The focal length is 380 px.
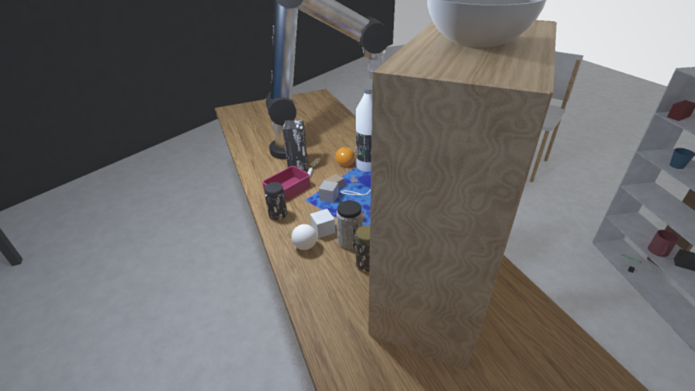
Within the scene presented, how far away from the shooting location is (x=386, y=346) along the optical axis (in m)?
0.869

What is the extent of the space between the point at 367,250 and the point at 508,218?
477 millimetres

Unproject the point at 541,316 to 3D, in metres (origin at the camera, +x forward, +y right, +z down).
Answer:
(0.923, 0.467, 0.293)

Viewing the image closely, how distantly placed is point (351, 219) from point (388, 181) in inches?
17.40

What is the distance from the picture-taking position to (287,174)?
141.1 centimetres

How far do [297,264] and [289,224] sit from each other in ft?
0.585

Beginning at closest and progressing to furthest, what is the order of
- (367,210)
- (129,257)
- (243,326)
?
(367,210)
(243,326)
(129,257)

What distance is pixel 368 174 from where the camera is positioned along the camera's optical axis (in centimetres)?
144.8

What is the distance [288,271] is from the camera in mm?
1061

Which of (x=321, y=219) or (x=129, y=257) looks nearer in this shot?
(x=321, y=219)

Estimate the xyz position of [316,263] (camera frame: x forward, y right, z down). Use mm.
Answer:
(1082, -87, 192)

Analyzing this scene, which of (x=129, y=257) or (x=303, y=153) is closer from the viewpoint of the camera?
(x=303, y=153)

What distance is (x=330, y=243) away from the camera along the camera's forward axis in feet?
3.765

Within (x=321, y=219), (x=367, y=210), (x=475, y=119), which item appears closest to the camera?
(x=475, y=119)

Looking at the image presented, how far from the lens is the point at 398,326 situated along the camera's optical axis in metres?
0.832

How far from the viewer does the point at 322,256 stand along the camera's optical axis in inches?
43.46

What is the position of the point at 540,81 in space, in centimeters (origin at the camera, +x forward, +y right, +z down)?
(48.9, 24.7, -14.5)

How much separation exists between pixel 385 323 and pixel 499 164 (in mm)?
472

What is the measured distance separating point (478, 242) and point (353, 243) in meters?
0.528

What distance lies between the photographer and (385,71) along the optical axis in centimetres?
53.2

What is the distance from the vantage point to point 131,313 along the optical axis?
2.022 meters

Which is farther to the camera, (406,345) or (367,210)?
(367,210)

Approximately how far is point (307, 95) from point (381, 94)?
1.638 meters
